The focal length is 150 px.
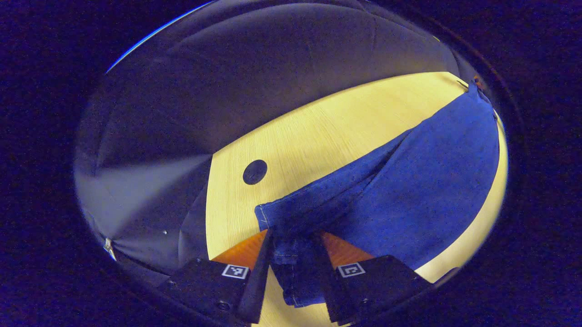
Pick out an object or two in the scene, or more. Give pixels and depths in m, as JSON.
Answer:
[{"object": "jeans", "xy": [409, 182], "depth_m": 0.146}, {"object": "pale wooden table", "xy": [318, 136], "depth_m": 0.248}]

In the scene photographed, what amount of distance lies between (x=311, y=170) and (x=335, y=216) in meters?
0.086

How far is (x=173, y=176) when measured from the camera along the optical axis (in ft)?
0.893

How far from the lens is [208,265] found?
2.73 inches

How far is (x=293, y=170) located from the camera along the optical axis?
0.231 meters

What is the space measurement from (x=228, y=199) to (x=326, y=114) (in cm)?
26.9

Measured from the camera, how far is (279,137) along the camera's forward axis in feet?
0.931

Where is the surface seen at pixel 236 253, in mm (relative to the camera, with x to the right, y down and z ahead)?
(-45, 84, 96)

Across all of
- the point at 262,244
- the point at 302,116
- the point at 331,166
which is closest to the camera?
the point at 262,244

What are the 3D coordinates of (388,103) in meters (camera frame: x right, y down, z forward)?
(0.206, -0.150, 0.229)

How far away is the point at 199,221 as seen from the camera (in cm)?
35.2

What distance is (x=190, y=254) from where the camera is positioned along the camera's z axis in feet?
1.002

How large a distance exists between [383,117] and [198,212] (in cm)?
53.6

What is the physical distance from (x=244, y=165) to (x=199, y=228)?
0.305 m

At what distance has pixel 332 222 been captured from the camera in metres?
0.165

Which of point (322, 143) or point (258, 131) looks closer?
point (322, 143)

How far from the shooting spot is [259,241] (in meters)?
0.127

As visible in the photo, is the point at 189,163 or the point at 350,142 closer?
the point at 350,142
